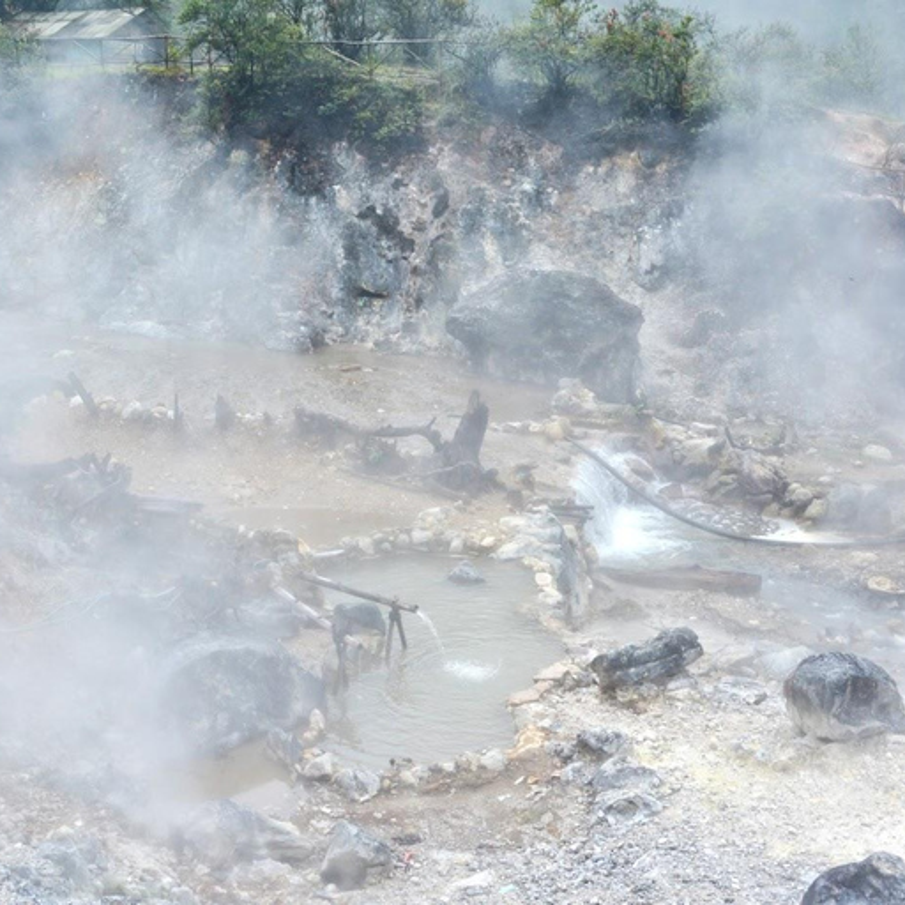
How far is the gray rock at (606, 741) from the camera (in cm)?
748.4
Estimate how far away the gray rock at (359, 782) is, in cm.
735.9
